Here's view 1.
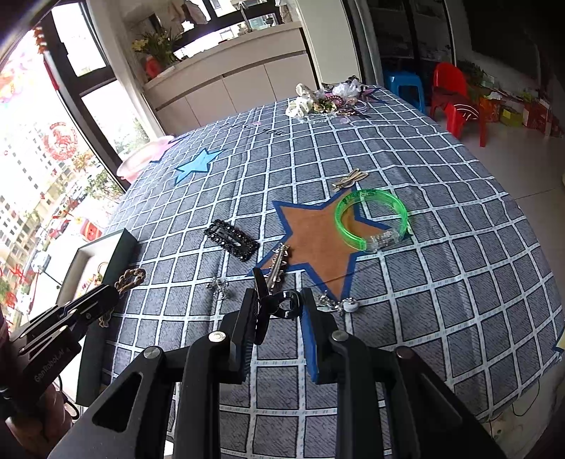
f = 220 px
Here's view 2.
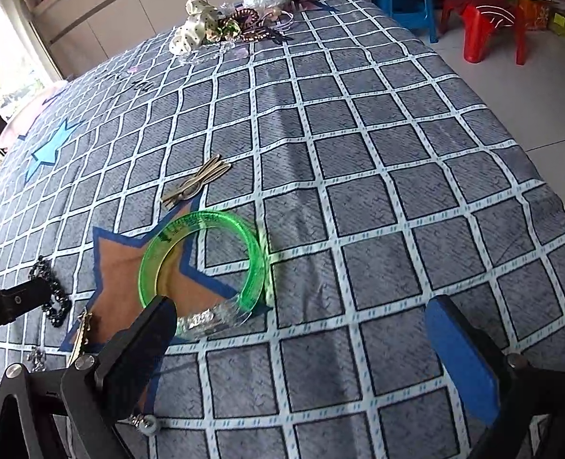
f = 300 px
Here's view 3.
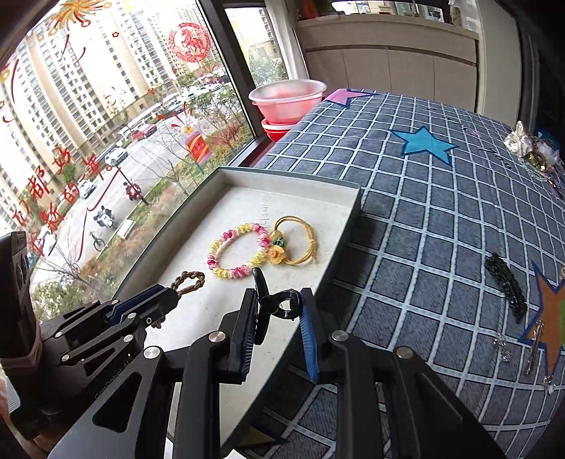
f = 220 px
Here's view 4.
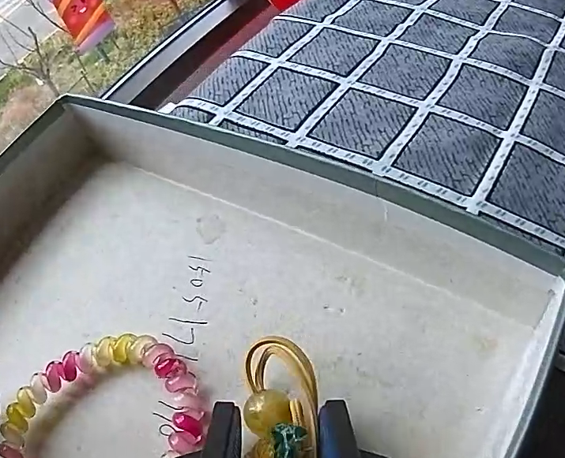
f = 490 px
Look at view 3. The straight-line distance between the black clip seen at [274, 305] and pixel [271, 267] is 10 centimeters.
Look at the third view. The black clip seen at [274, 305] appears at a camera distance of 11 centimeters.
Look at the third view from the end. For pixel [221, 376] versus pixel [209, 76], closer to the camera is pixel [221, 376].
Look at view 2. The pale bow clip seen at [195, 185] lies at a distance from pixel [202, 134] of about 6 centimeters.
